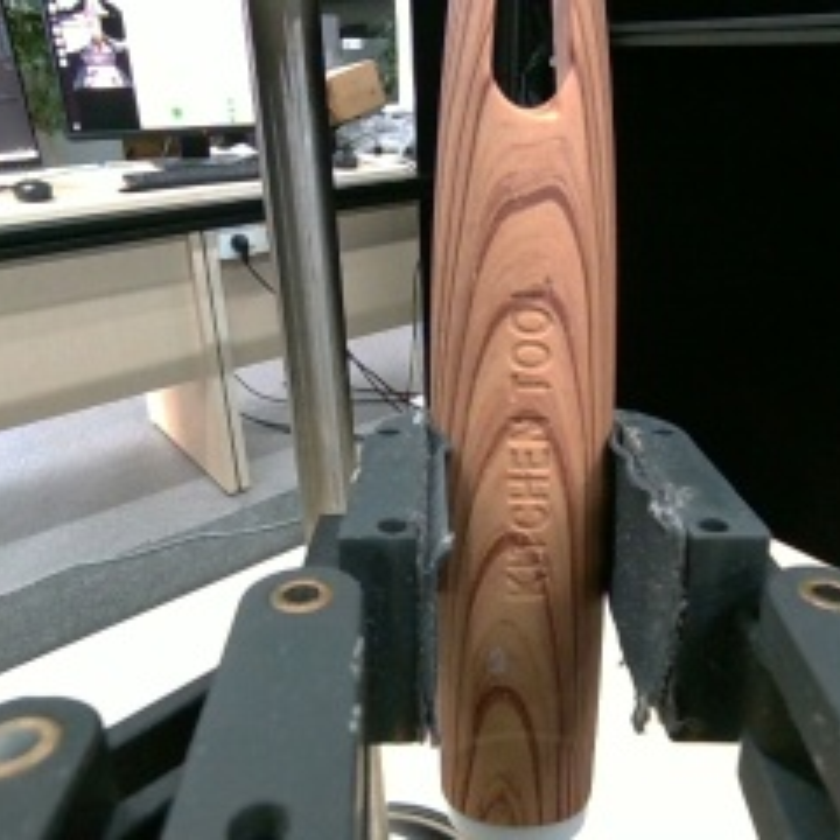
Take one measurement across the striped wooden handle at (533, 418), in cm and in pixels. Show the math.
Actual size: about 2.4 cm
Edge pixels: (432, 418), (610, 418)
Apparent size = 610 - 432 = 178 px
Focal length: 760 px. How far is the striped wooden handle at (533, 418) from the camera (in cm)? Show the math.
Depth = focal length * actual size / apparent size = 760 * 2.4 / 178 = 10.2 cm
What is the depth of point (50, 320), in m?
1.625
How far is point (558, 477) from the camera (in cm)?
9.7
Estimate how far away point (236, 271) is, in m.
1.840
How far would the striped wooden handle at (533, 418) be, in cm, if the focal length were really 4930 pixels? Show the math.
Depth = focal length * actual size / apparent size = 4930 * 2.4 / 178 = 66.5 cm
